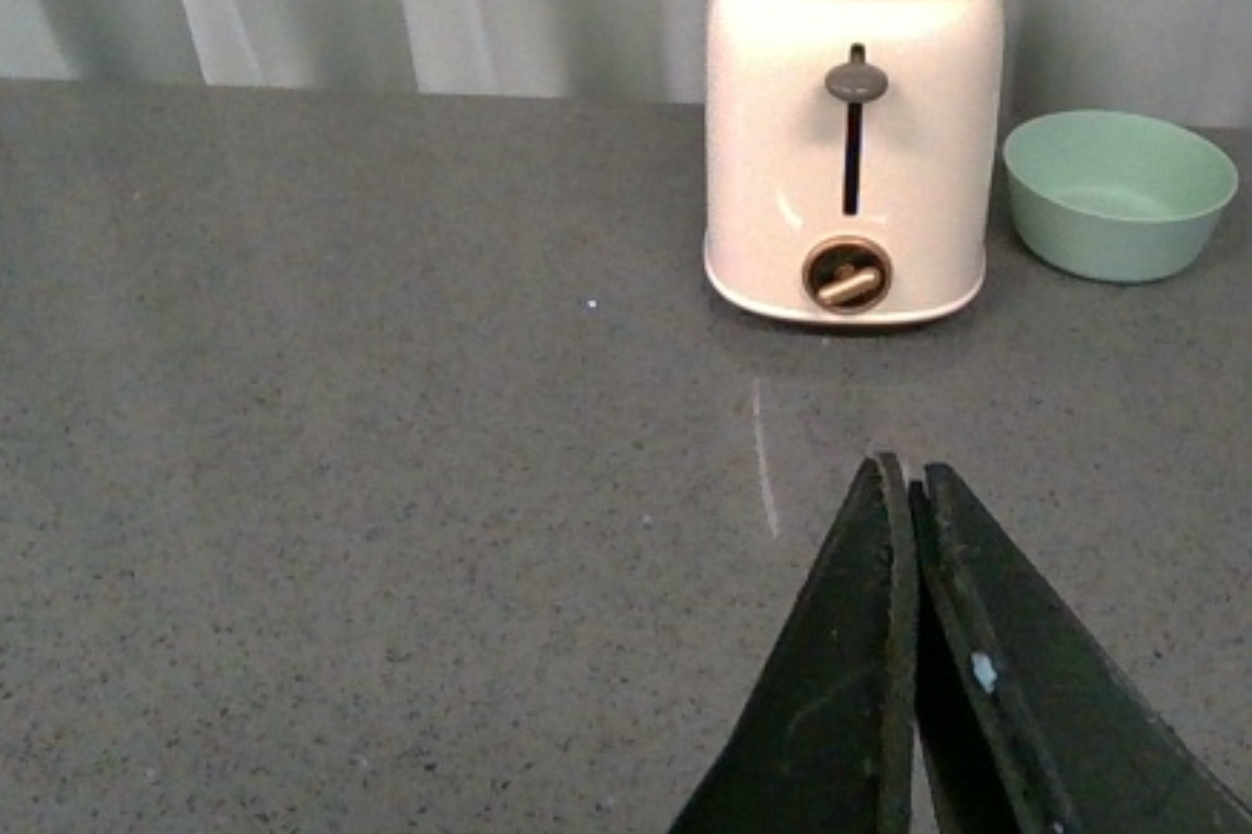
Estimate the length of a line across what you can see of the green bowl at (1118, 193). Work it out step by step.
True span ≈ 11.5 cm
Opposite edges: (1012, 197), (1230, 197)
Span in pixels = 1230 − 1012 = 218 px
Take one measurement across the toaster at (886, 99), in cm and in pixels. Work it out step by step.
True span ≈ 12.3 cm
Opposite edges: (705, 94), (998, 103)
Span in pixels = √((998 − 705)² + (103 − 94)²) = 293 px
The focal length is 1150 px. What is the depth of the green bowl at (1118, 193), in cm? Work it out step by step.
Distance from the camera = focal length × true span / span in pixels = 1150 × 11.5 / 218 = 60.7 cm
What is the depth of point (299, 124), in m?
0.736
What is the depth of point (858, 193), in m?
0.481
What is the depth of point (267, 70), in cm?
75.2
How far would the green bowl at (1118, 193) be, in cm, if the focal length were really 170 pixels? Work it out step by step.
Distance from the camera = focal length × true span / span in pixels = 170 × 11.5 / 218 = 9.0 cm
